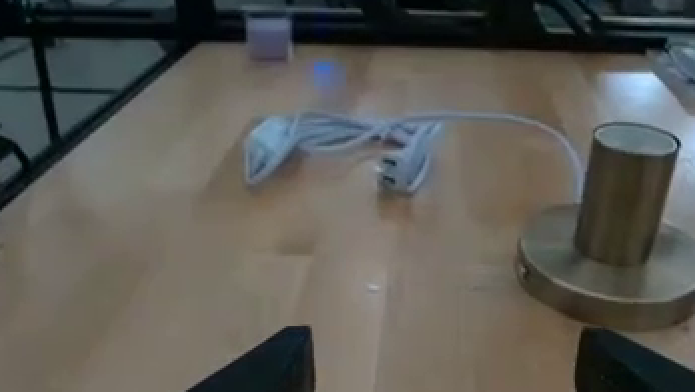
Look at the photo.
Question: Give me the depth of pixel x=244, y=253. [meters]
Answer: 0.364 m

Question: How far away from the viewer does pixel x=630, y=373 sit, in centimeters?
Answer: 8.2 cm

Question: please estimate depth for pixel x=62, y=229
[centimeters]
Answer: 39.1 cm

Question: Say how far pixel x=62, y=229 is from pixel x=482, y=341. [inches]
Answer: 10.0 in

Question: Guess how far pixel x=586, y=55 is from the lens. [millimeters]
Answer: 699 mm

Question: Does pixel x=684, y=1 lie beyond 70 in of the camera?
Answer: Yep

